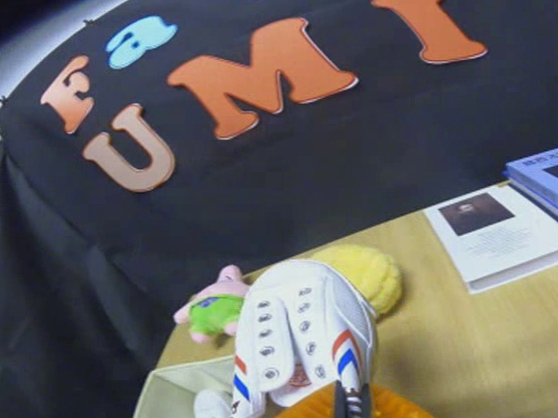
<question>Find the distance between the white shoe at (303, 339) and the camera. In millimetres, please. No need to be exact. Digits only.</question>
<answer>146</answer>
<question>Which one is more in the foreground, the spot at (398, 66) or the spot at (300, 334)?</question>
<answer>spot at (300, 334)</answer>
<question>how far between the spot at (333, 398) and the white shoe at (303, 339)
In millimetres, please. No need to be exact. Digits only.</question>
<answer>43</answer>
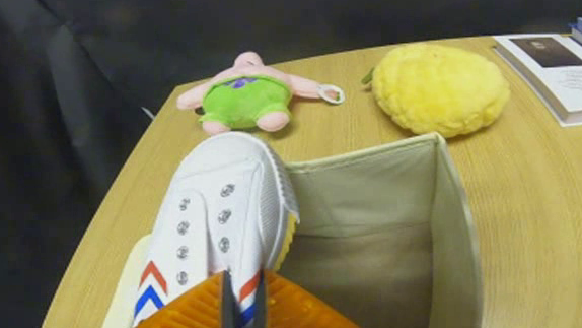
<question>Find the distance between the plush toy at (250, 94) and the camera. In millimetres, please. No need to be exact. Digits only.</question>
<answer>448</answer>
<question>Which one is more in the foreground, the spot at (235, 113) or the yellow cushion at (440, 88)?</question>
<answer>yellow cushion at (440, 88)</answer>
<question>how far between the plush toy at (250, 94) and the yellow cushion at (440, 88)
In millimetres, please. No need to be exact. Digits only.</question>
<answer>251</answer>
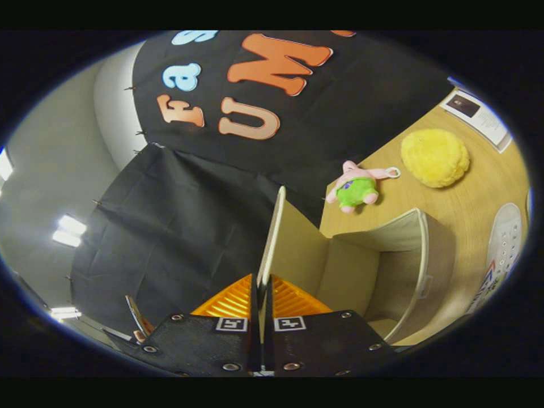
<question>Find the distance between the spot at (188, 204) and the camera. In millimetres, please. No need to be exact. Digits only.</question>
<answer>962</answer>
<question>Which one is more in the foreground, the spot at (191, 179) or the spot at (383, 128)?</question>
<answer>spot at (383, 128)</answer>
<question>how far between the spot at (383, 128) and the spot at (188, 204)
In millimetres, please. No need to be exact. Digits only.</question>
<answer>1048</answer>
